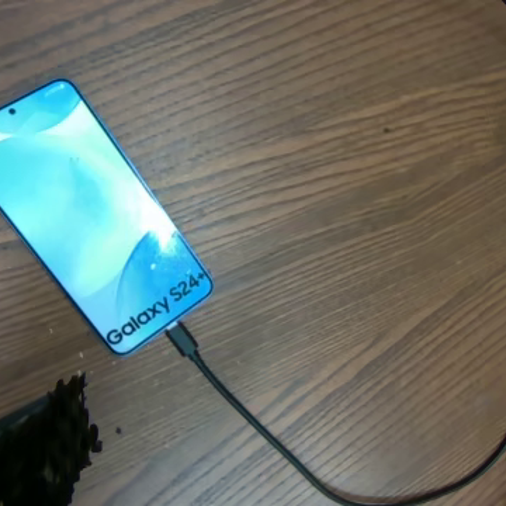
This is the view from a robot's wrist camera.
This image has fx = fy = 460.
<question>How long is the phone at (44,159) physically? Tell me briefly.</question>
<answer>158 millimeters end to end.</answer>
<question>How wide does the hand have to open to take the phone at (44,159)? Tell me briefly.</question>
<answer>74 millimeters</answer>
